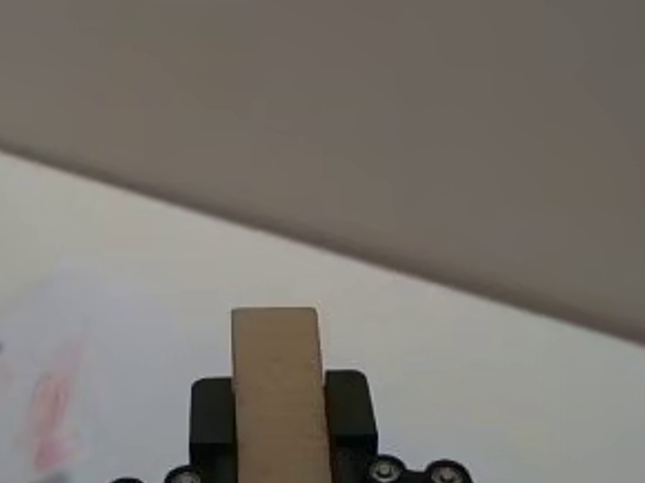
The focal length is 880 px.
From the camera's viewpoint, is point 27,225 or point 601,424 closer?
point 601,424

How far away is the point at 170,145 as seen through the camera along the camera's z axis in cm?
46.8

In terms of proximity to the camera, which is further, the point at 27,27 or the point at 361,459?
the point at 27,27

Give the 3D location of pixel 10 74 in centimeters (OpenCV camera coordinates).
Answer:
(-18.1, -9.7, 49.0)

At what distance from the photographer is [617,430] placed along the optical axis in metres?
0.358

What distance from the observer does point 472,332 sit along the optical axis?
1.321 feet

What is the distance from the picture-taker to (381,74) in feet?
1.250

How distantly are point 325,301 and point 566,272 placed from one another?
11.0cm

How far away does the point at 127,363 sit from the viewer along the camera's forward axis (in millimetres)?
387

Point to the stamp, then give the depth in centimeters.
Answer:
[279,439], 15.8 centimeters

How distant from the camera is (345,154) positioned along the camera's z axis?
418mm

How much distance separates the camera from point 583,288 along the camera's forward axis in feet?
1.335

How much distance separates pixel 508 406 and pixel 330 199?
13.5 centimetres

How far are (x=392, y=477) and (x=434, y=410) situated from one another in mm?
222

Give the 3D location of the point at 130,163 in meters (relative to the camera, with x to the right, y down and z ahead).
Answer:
(-0.110, -0.044, 0.491)

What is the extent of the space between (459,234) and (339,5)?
0.405 feet

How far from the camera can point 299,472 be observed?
0.154 meters

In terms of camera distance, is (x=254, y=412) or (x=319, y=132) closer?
(x=254, y=412)
